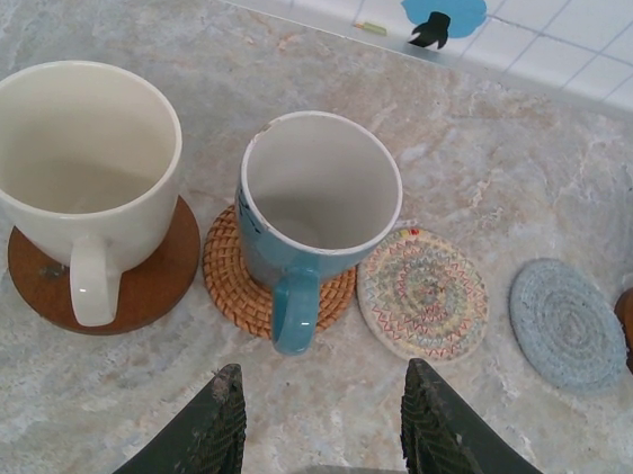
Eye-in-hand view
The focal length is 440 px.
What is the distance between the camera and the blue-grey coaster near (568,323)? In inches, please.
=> 13.9
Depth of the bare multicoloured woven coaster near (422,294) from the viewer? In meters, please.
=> 0.325
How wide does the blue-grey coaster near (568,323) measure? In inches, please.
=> 4.3
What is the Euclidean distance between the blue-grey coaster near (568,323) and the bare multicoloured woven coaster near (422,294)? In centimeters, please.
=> 13.0
